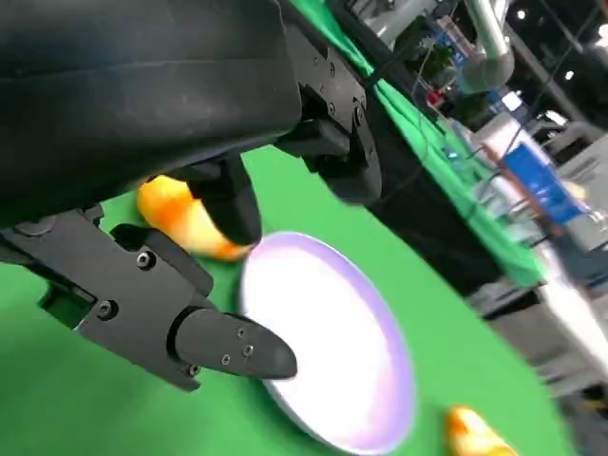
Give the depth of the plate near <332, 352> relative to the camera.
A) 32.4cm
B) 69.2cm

A) 32.4cm

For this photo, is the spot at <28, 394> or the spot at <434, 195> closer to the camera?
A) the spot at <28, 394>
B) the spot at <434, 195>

A) the spot at <28, 394>

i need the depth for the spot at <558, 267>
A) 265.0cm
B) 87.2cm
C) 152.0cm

C) 152.0cm

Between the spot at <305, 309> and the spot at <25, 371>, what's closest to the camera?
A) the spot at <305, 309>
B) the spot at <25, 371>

B) the spot at <25, 371>

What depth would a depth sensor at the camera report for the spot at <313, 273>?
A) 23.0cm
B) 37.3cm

B) 37.3cm

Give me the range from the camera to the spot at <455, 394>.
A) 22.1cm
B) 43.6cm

B) 43.6cm

